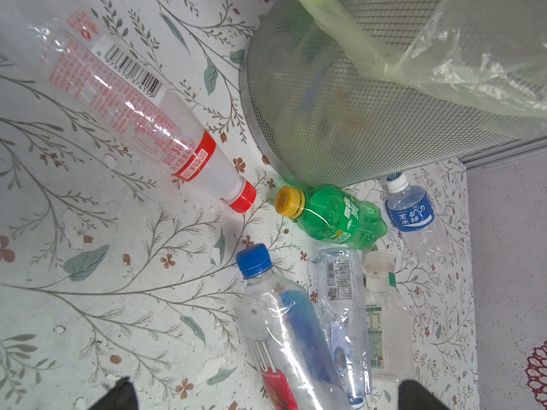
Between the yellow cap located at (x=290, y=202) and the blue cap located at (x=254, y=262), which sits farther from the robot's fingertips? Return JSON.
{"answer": "yellow cap"}
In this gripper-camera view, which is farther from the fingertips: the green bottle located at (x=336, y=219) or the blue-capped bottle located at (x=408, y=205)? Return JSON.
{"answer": "blue-capped bottle"}
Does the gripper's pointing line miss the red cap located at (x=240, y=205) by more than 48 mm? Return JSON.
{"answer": false}
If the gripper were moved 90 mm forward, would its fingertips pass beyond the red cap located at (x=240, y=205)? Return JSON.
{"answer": false}
